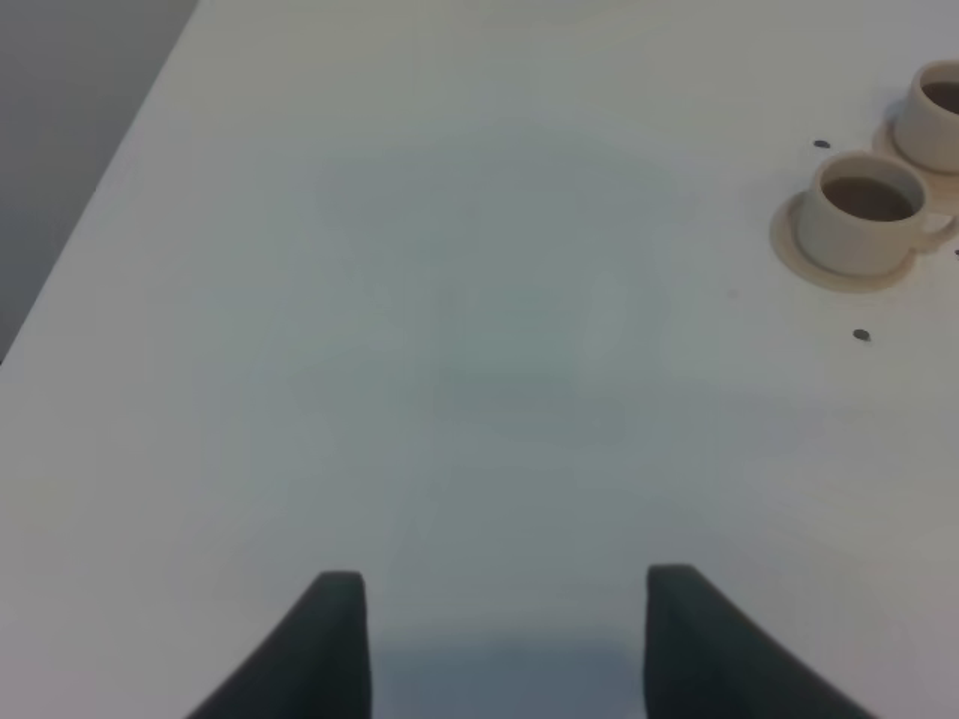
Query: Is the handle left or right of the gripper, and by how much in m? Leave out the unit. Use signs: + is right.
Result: 0.18
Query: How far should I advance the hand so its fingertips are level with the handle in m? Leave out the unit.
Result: 0.27
